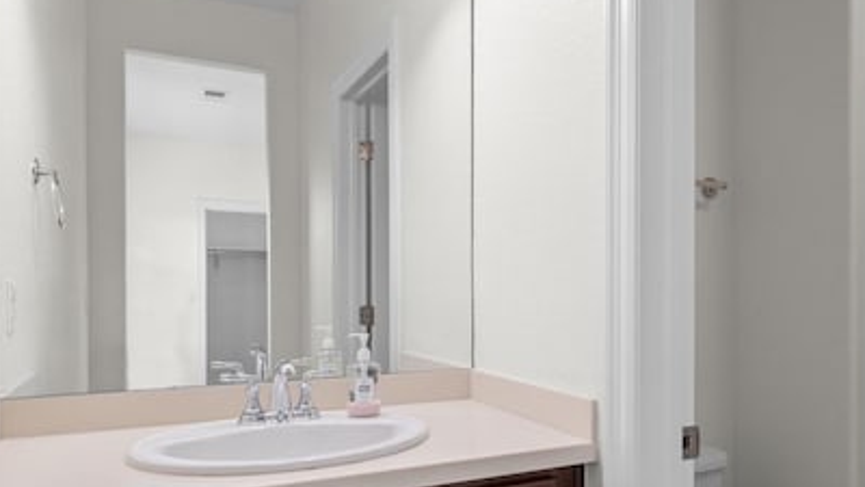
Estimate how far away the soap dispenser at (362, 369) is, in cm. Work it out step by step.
Opposite edges: (364, 332), (364, 417)
Actual size ≈ 18.2 cm
Size in pixels = 417 − 332 = 85 px
Focal length ≈ 740 px
Depth = focal length × actual size / size in pixels = 740 × 18.2 / 85 = 158.4 cm
